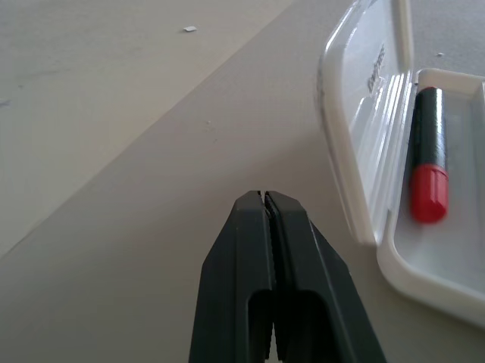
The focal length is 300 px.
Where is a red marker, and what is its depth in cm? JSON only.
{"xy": [428, 132], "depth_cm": 15.7}
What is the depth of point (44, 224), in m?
0.145
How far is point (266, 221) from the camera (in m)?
0.073
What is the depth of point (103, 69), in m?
0.258
